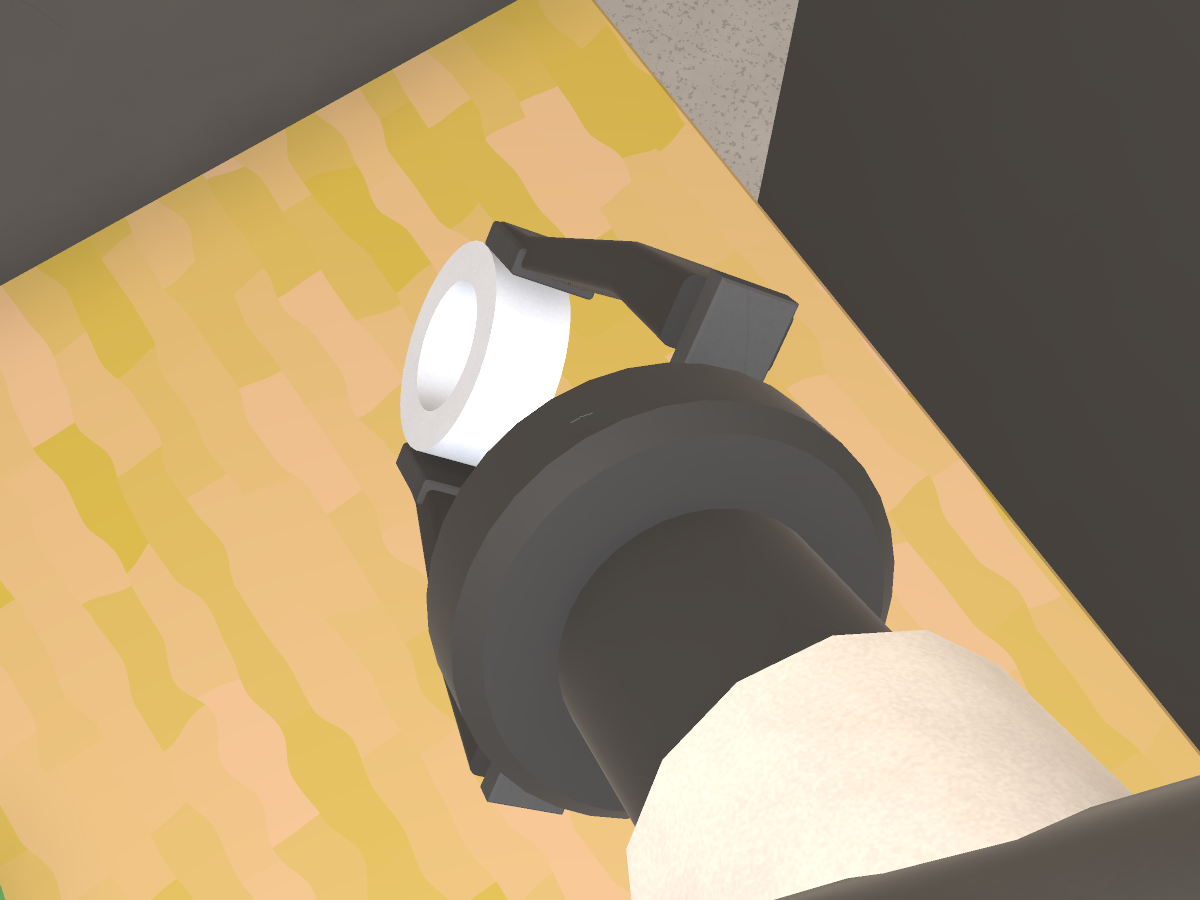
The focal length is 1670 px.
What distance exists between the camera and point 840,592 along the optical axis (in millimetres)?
252

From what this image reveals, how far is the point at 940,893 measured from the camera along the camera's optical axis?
167mm

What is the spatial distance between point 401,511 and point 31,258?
18.4 cm

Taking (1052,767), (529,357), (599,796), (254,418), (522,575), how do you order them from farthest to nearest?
1. (254,418)
2. (529,357)
3. (599,796)
4. (522,575)
5. (1052,767)

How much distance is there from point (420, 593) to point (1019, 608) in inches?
8.86

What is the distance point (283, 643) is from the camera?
0.619m

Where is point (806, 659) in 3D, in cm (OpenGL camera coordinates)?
(2.7, -2.7, -21.8)

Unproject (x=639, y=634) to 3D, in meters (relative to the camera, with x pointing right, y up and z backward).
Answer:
(0.006, -0.028, -0.250)

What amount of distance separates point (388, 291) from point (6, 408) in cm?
15.5

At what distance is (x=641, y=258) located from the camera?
31.0 cm

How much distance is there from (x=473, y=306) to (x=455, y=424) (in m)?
0.042

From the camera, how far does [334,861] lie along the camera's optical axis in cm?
59.1

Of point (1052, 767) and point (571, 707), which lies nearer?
point (1052, 767)

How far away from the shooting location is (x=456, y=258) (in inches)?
15.77

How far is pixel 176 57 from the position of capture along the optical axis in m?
0.619

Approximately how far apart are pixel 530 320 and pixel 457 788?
0.274m

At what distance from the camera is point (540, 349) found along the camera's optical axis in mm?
375

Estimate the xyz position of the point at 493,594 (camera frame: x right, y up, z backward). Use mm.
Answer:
(-17, -23, -267)

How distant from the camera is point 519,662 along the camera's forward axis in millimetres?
273

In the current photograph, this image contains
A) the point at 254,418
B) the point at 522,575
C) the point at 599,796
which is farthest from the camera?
the point at 254,418

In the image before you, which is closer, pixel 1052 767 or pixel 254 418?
pixel 1052 767

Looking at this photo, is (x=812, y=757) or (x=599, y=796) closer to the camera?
(x=812, y=757)

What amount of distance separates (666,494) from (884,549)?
0.045 m
